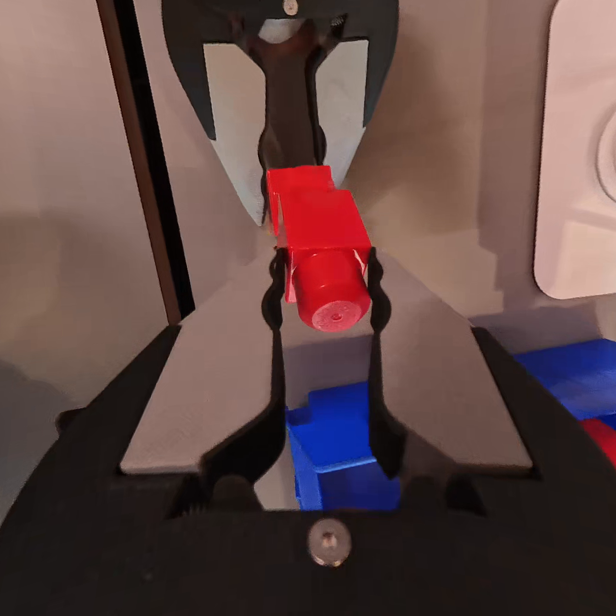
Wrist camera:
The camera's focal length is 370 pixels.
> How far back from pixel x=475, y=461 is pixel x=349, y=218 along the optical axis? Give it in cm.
About 7.8 centimetres.
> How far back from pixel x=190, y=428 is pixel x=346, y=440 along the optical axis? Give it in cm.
About 15.4 centimetres.
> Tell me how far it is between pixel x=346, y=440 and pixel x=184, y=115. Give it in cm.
About 22.7 centimetres.
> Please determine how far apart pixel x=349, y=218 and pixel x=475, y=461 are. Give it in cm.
About 10.1 centimetres.
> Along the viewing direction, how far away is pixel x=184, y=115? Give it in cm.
About 23.5 centimetres.
